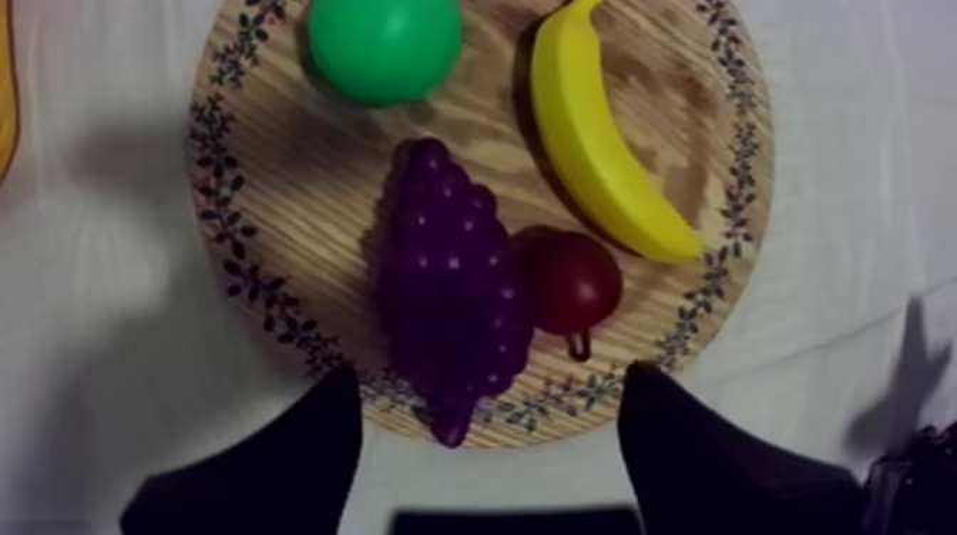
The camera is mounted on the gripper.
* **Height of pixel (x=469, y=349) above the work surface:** 5.3 centimeters.
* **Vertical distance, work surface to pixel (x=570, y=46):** 3.4 centimeters.
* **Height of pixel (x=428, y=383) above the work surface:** 4.8 centimeters.
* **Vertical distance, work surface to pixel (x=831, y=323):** 0.0 centimeters.
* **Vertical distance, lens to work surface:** 27.3 centimeters.
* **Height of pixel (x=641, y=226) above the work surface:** 3.7 centimeters.
